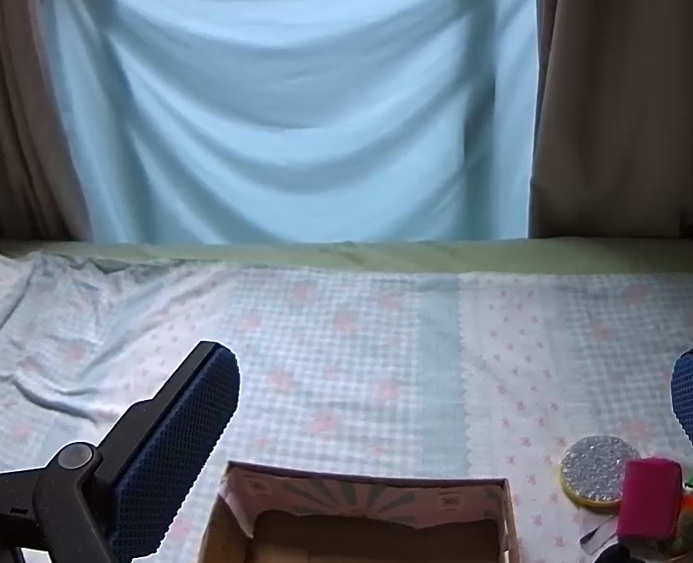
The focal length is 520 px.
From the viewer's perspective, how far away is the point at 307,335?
85.3cm

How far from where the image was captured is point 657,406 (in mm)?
612

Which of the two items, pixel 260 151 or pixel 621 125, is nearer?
pixel 621 125

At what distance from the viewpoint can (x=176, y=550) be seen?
0.56 metres

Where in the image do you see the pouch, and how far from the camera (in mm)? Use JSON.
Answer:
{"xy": [650, 509], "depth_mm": 462}

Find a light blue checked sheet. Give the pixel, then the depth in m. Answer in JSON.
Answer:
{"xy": [375, 351], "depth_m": 0.803}

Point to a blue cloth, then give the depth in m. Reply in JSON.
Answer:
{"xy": [291, 92], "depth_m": 1.098}

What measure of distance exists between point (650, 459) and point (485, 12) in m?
0.90

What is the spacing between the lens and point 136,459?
0.09 m

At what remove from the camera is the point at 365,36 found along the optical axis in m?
1.00

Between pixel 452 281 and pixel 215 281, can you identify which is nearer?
pixel 452 281

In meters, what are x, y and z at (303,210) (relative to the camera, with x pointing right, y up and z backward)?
(-0.108, 0.174, -1.268)

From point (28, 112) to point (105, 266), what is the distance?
42.3 cm

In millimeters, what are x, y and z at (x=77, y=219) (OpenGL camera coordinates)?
(-728, 134, -1235)

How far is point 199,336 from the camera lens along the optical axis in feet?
2.88

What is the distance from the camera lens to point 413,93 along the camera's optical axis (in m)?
1.06

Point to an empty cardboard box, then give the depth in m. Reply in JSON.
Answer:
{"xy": [366, 560], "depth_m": 0.532}

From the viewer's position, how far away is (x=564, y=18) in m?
0.73

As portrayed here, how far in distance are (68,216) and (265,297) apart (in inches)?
26.57

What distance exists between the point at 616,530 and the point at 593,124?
0.69 meters

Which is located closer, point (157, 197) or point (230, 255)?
point (230, 255)
